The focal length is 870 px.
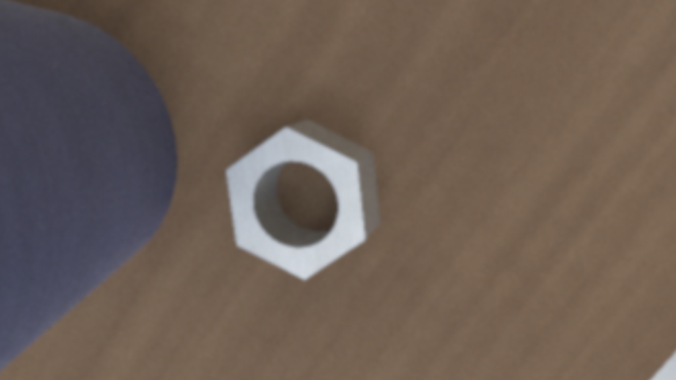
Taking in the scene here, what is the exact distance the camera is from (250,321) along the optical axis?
19.1cm

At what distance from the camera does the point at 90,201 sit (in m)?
0.146

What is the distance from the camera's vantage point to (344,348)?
186mm

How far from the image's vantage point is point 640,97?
0.526 ft

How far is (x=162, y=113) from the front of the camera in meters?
0.183

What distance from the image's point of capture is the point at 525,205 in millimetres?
170

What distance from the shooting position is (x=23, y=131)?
0.129 meters

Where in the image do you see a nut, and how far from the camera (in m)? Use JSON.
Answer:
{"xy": [268, 215], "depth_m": 0.177}

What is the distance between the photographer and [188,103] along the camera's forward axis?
18.5 cm
